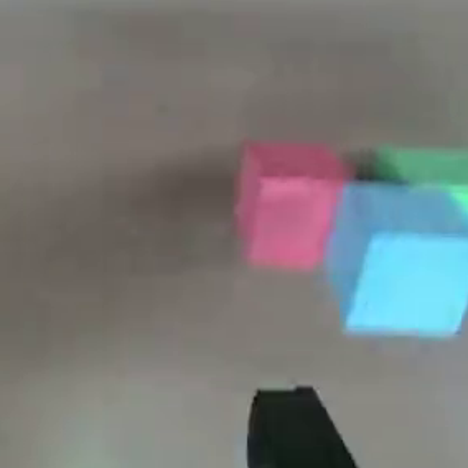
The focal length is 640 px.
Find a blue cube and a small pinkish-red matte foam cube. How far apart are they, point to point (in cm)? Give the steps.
Blue cube: at (409, 257), depth: about 32.2 cm
Small pinkish-red matte foam cube: at (292, 183), depth: about 37.1 cm
Offset across the image: about 6.3 cm
Depth offset = 37.1 - 32.2 = 4.9 cm
Distance = sqrt(offset across the image^2 + depth offset^2) = sqrt(6.3^2 + 4.9^2) = 8.0 cm
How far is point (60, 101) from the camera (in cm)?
40.2
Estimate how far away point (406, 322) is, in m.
0.34
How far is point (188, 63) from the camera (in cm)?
39.4
